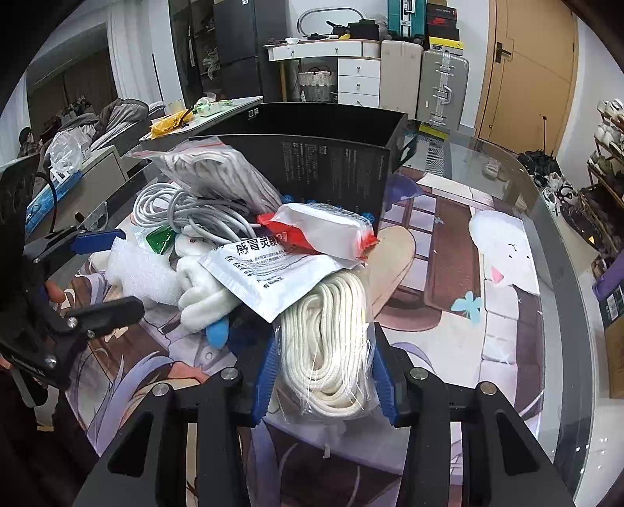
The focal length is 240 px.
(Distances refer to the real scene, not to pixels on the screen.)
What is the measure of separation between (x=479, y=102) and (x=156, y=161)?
8.086ft

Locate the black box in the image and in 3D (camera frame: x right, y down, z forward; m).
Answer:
(332, 156), at (0.005, -0.073, 0.142)

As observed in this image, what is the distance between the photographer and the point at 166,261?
14.1 cm

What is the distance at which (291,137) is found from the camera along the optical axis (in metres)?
0.141

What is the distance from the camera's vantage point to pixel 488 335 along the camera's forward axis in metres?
0.126

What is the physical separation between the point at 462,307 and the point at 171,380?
19.2cm

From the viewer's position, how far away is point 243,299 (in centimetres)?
10.3

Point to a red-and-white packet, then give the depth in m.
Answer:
[324,230], 0.127 m

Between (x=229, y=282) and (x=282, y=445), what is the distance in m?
0.086

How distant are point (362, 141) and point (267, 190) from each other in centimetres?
13.8

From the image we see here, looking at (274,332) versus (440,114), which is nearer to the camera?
(274,332)

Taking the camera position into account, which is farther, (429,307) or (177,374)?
(429,307)

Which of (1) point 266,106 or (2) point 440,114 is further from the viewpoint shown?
(2) point 440,114

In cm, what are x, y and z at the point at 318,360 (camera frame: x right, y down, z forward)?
(-0.2, 4.0, 10.1)

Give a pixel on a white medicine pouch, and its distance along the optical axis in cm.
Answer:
(269, 273), 11.3 cm

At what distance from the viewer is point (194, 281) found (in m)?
0.114

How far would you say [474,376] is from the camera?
0.110 m

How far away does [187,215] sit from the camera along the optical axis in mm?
142

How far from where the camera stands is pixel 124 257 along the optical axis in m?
0.136

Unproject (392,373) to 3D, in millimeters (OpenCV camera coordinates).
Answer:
(24, 37, 78)
